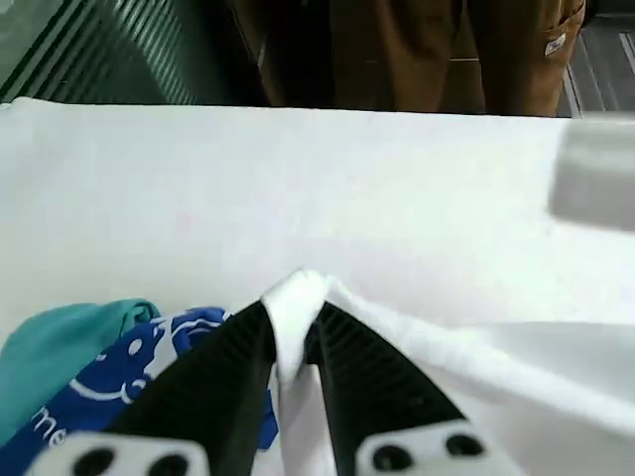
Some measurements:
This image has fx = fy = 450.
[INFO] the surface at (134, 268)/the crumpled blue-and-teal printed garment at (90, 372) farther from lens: the surface at (134, 268)
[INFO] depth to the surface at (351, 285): 40.9 cm
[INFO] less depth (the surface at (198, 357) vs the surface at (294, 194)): the surface at (198, 357)
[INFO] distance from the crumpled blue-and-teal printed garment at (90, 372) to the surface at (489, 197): 38.9 cm
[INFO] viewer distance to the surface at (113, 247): 44.9 cm
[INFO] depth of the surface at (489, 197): 45.3 cm
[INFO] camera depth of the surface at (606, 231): 42.2 cm
